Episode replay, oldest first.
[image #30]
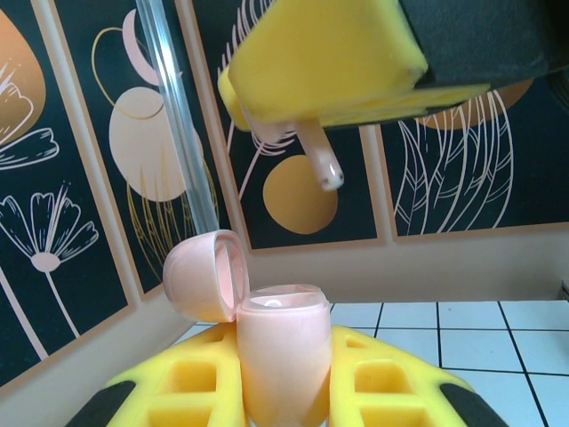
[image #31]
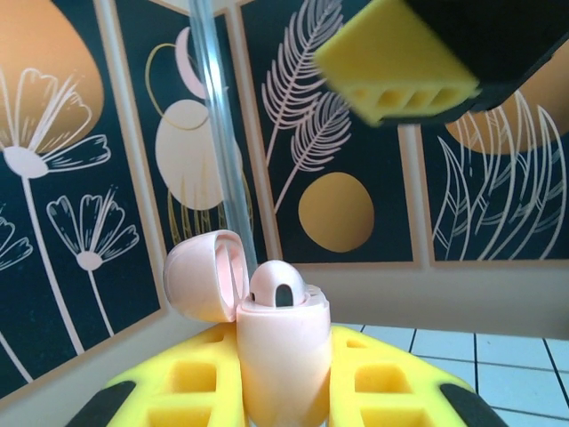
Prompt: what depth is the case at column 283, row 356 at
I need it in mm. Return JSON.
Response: {"answer_mm": 66}

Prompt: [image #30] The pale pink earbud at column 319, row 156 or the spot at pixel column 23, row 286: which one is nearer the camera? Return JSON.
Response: {"answer": "pale pink earbud at column 319, row 156"}

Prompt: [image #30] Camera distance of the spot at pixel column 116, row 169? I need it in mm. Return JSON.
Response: {"answer_mm": 678}

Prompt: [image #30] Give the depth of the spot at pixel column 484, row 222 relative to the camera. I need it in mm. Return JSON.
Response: {"answer_mm": 662}

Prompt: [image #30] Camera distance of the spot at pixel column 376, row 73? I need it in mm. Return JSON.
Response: {"answer_mm": 68}

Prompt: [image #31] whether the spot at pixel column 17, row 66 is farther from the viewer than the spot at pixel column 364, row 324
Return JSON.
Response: {"answer": false}

